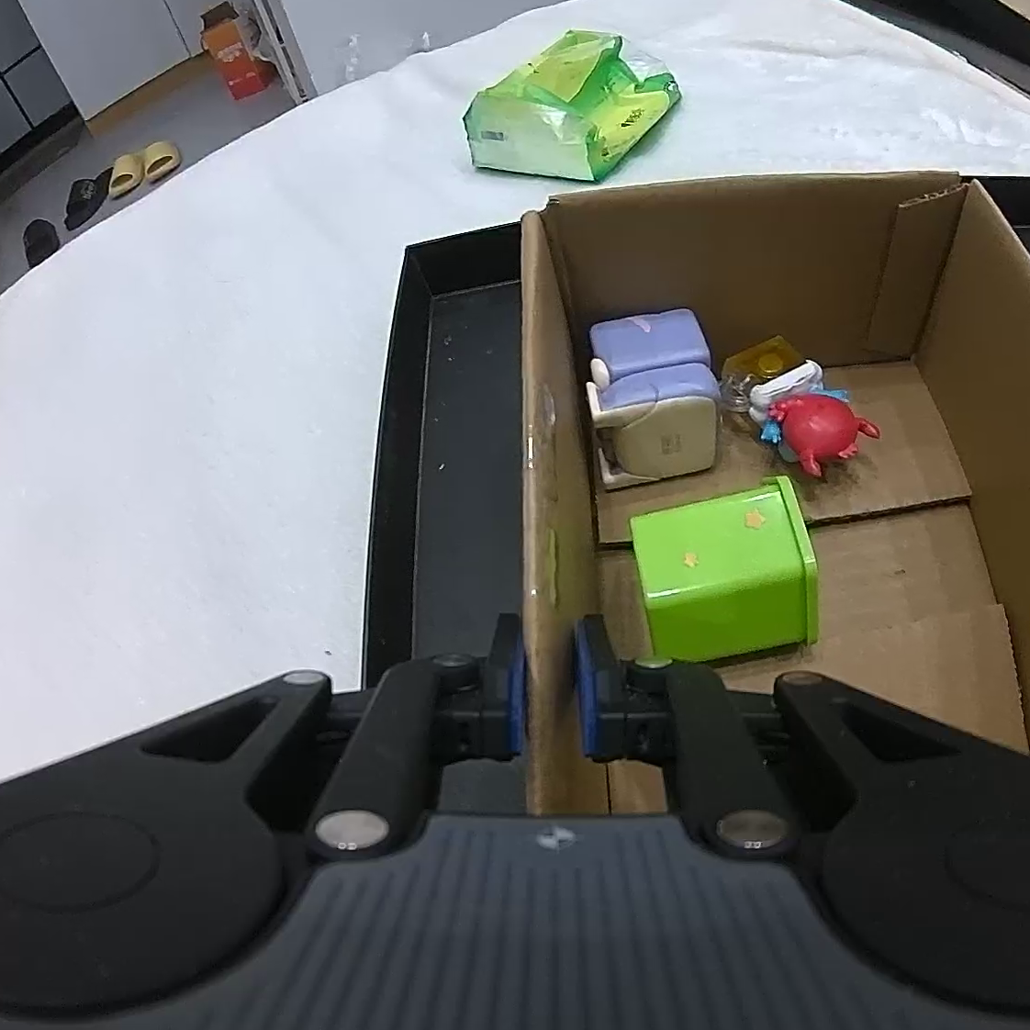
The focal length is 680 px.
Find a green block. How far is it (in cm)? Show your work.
Location: (726, 569)
Edges: (643, 588), (815, 555)
Apparent size = sqrt((815 - 643)**2 + (588 - 555)**2) = 175 px
Real size ~ 4.8 cm
Depth = focal length * real size / apparent size = 680 * 4.8 / 175 = 18.7 cm
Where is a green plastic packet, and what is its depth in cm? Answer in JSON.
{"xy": [568, 114], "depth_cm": 35.2}
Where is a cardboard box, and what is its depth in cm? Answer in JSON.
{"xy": [247, 76], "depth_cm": 164.4}
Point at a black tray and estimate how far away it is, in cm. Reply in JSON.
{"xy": [997, 22], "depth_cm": 42.9}
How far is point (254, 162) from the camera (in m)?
0.484
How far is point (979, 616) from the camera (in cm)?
18.7
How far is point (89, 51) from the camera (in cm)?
169.8
